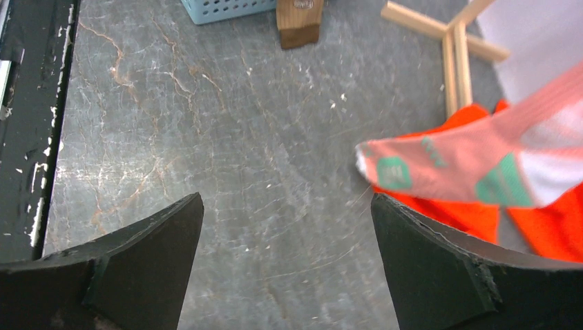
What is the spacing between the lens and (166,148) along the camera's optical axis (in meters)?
0.344

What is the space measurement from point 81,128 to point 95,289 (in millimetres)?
323

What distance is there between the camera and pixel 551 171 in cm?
22.5

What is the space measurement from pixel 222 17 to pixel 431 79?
0.360 meters

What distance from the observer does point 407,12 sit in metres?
0.527

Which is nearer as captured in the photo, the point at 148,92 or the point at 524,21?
the point at 148,92

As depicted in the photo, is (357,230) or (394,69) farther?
(394,69)

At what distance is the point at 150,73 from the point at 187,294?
26.4cm

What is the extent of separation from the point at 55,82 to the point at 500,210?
627mm

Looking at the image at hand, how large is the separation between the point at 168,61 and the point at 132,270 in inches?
14.12

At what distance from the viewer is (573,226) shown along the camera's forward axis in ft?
1.491

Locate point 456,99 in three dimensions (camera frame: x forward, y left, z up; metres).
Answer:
(0.490, -0.271, 0.107)

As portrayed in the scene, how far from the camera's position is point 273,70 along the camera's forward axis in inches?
16.76

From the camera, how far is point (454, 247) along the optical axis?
0.266ft

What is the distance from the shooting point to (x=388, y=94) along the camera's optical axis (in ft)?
1.564

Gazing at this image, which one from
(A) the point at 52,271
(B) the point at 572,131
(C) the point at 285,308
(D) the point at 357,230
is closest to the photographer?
(A) the point at 52,271

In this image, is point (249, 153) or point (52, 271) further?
point (249, 153)

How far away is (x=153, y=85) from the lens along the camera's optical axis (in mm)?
365

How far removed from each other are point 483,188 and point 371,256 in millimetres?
163

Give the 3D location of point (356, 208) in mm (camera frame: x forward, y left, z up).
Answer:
(391, -84, -57)

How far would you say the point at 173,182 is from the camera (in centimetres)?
33.4

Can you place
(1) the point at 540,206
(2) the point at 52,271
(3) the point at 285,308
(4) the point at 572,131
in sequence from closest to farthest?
(2) the point at 52,271
(4) the point at 572,131
(1) the point at 540,206
(3) the point at 285,308

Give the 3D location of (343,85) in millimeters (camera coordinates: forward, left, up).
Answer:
(454, -79, 120)
